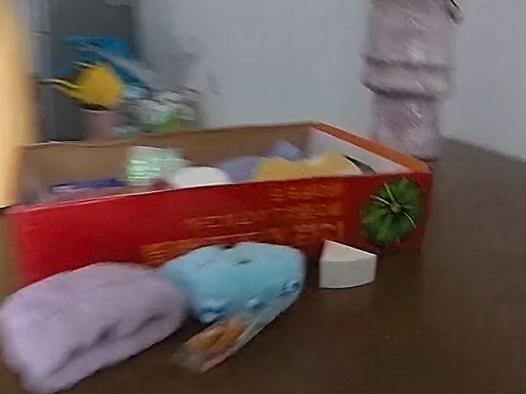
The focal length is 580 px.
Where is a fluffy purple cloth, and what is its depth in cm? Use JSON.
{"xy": [74, 322], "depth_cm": 29.1}
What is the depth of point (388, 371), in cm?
30.8
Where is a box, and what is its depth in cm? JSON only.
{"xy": [377, 211], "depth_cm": 43.7}
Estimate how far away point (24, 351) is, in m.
0.287
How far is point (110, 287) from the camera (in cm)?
31.6
